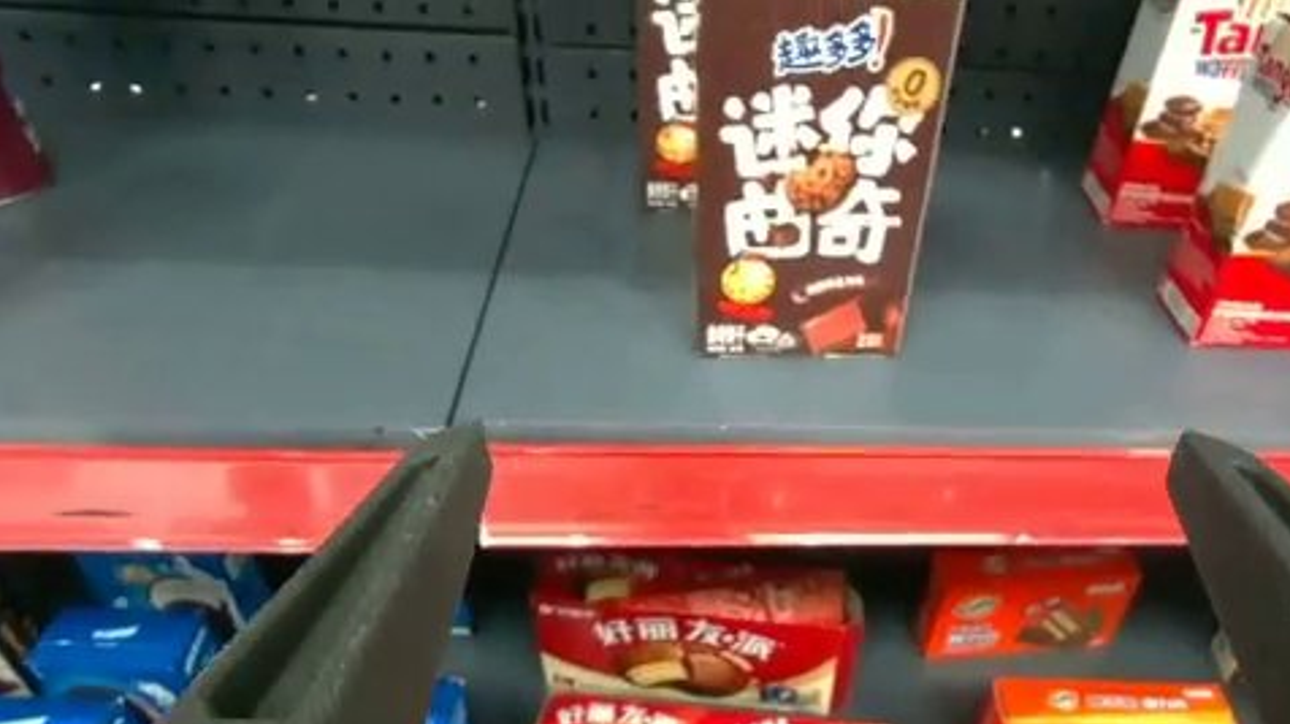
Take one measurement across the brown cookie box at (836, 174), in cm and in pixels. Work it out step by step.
Real size ≈ 9.2 cm
Edge pixels: (698, 172), (931, 176)
Size in pixels = √((931 − 698)² + (176 − 172)²) = 233 px
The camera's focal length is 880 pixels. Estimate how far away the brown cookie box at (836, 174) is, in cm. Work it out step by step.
Depth = focal length × real size ÷ size in pixels = 880 × 9.2 ÷ 233 = 34.7 cm
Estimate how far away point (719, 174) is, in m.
0.339
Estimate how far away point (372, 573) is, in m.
0.092
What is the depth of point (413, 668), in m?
0.095
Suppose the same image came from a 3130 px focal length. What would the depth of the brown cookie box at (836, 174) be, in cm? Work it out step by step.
Depth = focal length × real size ÷ size in pixels = 3130 × 9.2 ÷ 233 = 123.6 cm
